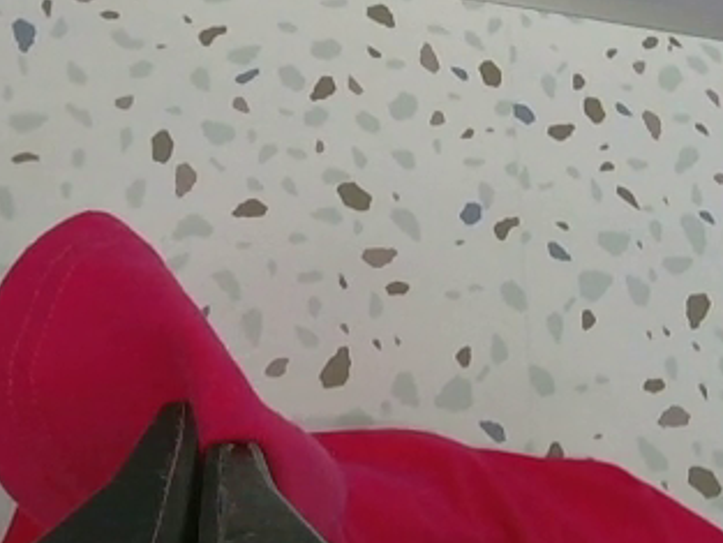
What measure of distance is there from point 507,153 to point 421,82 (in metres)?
0.068

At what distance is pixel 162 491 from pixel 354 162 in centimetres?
43.6

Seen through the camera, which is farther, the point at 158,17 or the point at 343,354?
the point at 158,17

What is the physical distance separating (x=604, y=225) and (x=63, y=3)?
347 mm

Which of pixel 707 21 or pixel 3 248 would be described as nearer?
pixel 3 248

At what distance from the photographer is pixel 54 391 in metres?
0.159

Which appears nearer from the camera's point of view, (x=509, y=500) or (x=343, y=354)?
(x=509, y=500)

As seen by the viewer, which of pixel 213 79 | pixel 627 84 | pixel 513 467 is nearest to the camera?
pixel 513 467

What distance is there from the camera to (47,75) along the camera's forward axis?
0.489 metres

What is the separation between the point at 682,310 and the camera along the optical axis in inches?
21.99

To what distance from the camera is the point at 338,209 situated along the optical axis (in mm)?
514

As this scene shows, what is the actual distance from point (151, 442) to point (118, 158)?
1.279 feet

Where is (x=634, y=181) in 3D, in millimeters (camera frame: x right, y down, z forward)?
(167, -56, 581)

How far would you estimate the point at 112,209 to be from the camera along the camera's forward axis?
18.69 inches

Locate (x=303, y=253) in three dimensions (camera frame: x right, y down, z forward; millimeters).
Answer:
(-33, -10, 499)

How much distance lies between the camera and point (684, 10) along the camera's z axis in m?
0.643

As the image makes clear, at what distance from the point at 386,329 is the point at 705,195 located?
23.6 cm

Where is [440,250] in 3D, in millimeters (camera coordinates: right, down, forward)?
(43, -12, 525)

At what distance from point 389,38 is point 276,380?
0.757 feet

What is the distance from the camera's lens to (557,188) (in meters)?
0.563

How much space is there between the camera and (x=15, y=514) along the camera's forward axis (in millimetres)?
407

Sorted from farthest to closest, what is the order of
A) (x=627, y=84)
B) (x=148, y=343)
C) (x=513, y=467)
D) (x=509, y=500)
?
(x=627, y=84)
(x=513, y=467)
(x=509, y=500)
(x=148, y=343)

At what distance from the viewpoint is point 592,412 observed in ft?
1.701
